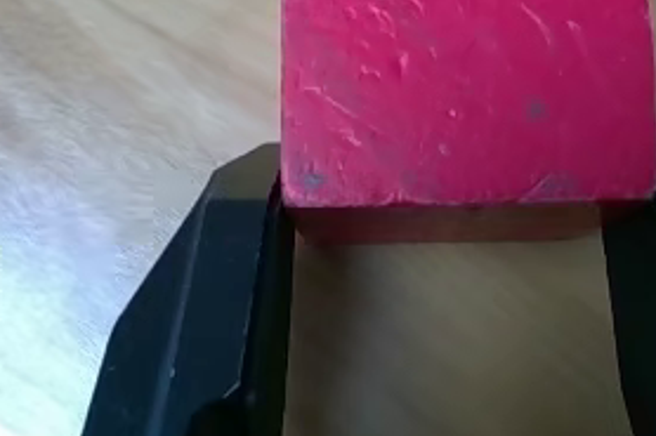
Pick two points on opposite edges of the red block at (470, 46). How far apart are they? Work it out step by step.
True size ≈ 3.9 cm
Endpoints: (285, 49), (653, 45)
Apparent size = √((653 − 285)² + (49 − 45)²) = 368 px
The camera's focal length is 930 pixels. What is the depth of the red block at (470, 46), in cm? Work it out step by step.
Depth = focal length × true size / apparent size = 930 × 3.9 / 368 = 9.9 cm
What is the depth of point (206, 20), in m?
0.138
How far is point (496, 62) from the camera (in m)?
0.098
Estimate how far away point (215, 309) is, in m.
0.087
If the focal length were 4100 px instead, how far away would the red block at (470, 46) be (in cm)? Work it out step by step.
Depth = focal length × true size / apparent size = 4100 × 3.9 / 368 = 43.5 cm
